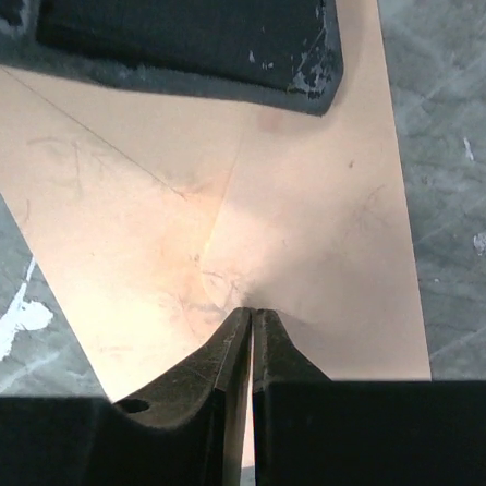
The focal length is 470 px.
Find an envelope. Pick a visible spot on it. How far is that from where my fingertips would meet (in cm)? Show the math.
Where the fingertips would meet: at (254, 318), depth ≈ 14.9 cm
Envelope: at (197, 206), depth ≈ 13.7 cm
Forward = object depth − fingertip depth = 13.7 − 14.9 = -1.2 cm
Right of the fingertips ≈ -1.6 cm
Down from the fingertips ≈ -3.4 cm
Straight-line distance = √(forward² + right² + down²) = √((-1.2)² + (-1.6)² + (-3.4)²) = 3.9 cm
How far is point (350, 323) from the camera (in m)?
0.154
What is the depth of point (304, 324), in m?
0.155
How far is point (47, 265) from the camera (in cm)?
14.7
